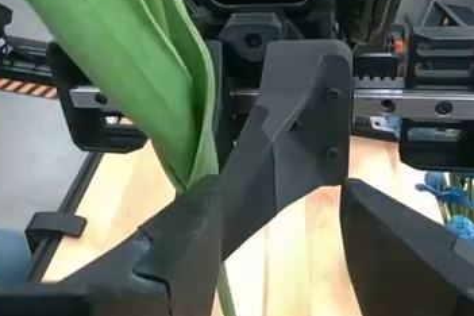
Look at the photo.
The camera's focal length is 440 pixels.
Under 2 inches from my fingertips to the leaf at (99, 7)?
Nope.
